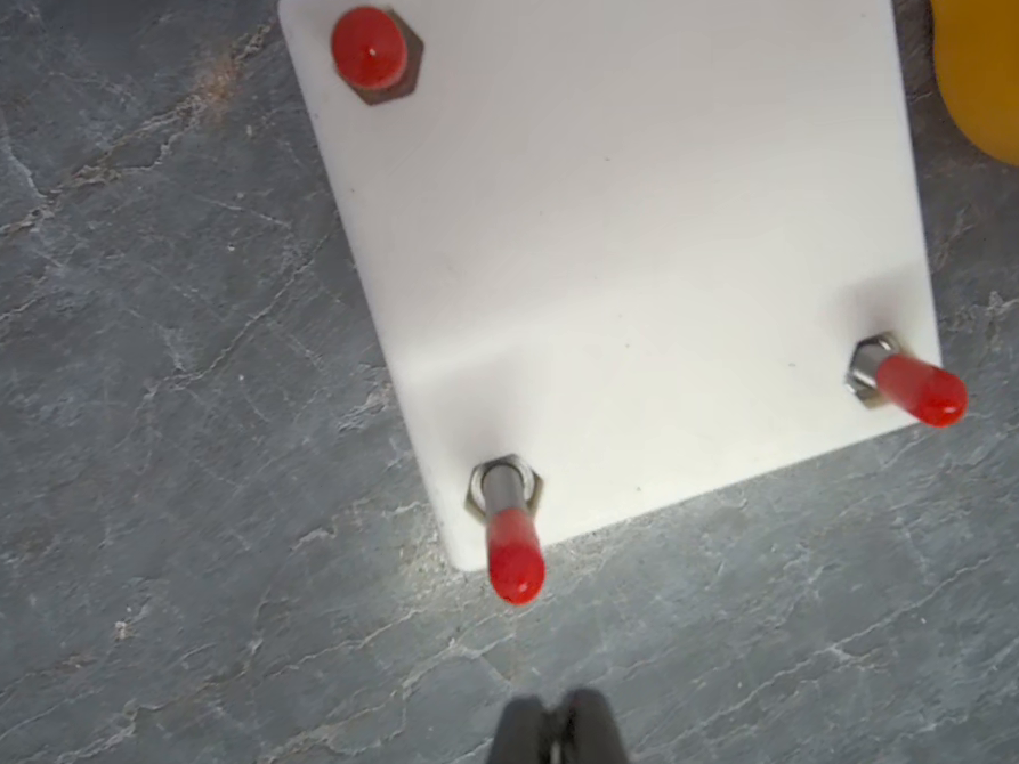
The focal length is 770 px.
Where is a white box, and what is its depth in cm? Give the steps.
Location: (622, 200)
Edges: (367, 304), (912, 152)
Apparent size = √((912 − 367)² + (304 − 152)²) = 566 px
Actual size ≈ 10.6 cm
Distance = focal length × actual size ÷ apparent size = 770 × 10.6 ÷ 566 = 14.4 cm
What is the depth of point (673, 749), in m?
0.297
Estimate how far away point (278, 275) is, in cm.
24.3
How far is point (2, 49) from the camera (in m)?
0.221
